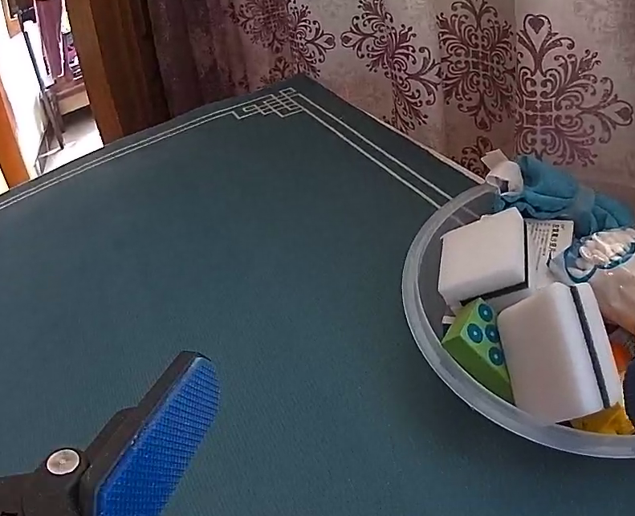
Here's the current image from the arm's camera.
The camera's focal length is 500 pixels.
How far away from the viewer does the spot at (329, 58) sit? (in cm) Close to 57 cm.
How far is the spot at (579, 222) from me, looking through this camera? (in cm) Roughly 28 cm from the viewpoint.
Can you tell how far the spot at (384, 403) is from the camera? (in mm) The spot at (384, 403) sits about 251 mm away.
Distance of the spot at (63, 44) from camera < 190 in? yep
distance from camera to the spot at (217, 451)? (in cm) 24 cm, roughly.
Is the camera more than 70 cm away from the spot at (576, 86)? nope
